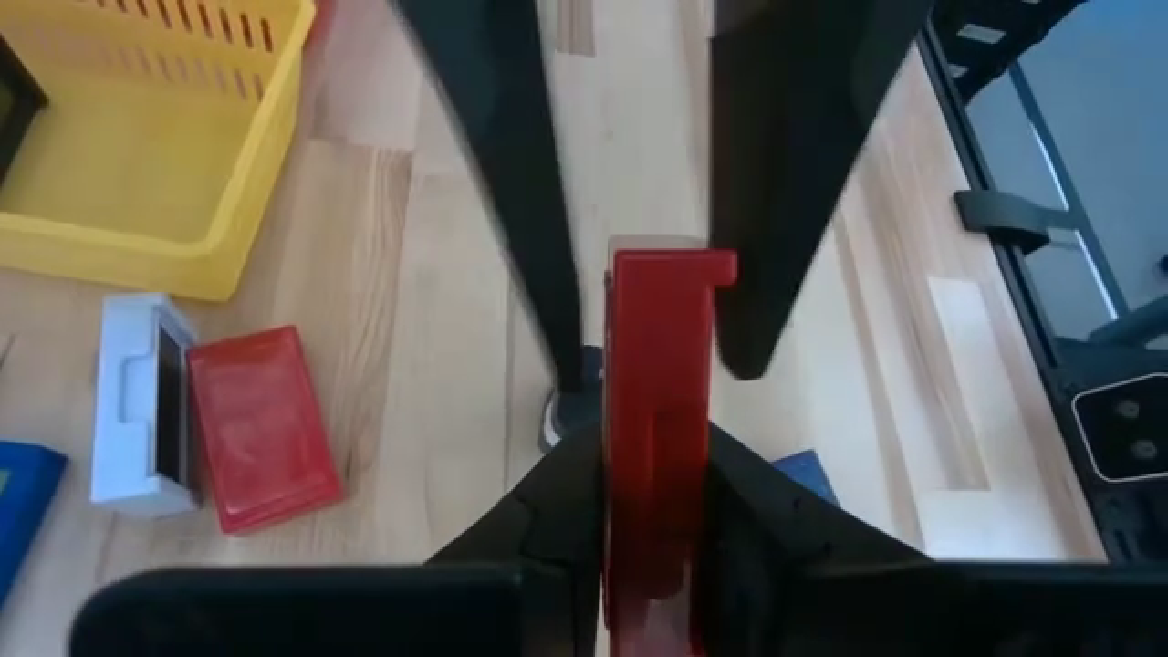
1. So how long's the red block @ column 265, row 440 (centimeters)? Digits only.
6.2
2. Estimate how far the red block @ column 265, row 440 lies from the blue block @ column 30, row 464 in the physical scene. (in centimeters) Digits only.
6.2
